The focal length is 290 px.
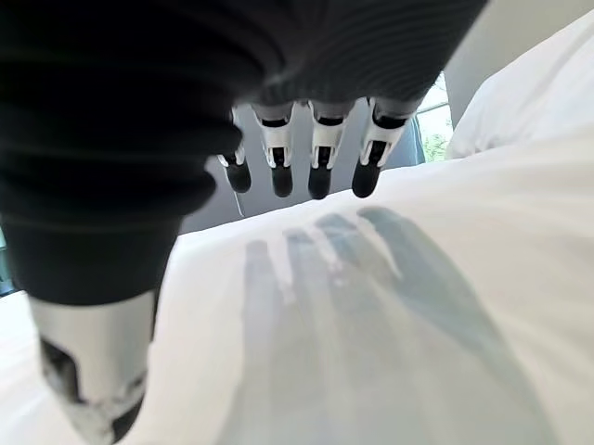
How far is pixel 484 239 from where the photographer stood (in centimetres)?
12.1

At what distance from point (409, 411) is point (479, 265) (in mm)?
65

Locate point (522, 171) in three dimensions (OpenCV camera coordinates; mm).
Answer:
(135, -36, 165)

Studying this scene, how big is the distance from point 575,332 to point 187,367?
4.57 inches

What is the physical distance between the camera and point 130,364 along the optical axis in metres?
0.063

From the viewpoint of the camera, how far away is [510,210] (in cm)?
13.4

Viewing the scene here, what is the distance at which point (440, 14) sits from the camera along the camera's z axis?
0.061m

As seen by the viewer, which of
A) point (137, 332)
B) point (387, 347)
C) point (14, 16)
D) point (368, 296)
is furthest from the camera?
point (368, 296)

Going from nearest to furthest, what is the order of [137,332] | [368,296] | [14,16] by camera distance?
[14,16] → [137,332] → [368,296]

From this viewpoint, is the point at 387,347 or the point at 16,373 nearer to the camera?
the point at 387,347

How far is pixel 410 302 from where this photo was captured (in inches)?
3.98

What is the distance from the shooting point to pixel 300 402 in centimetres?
7.9

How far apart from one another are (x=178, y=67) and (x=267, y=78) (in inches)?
0.89

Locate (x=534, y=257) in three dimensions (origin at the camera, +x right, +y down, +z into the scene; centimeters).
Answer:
(8.6, 0.7, 10.1)

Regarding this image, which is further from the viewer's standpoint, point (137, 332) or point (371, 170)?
point (371, 170)

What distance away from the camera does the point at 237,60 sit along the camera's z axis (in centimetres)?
5.1

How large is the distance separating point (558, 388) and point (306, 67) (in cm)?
9.0

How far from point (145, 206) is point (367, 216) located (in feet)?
0.549

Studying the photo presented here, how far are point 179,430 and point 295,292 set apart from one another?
6.6 centimetres

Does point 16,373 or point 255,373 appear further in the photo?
point 16,373

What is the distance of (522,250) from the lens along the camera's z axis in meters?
0.106

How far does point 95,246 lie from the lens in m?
0.049

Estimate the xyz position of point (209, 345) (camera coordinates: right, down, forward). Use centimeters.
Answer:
(-2.9, 4.3, 11.6)
